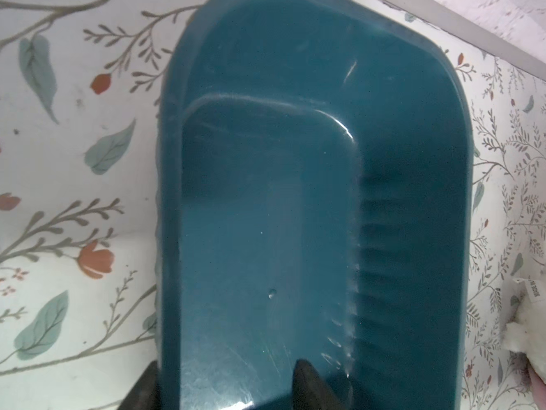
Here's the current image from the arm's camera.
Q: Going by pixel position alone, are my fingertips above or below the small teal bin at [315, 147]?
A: below
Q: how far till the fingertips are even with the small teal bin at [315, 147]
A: 4.1 inches
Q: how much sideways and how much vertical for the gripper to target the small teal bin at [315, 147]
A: 1.9 inches to the right, 1.9 inches up
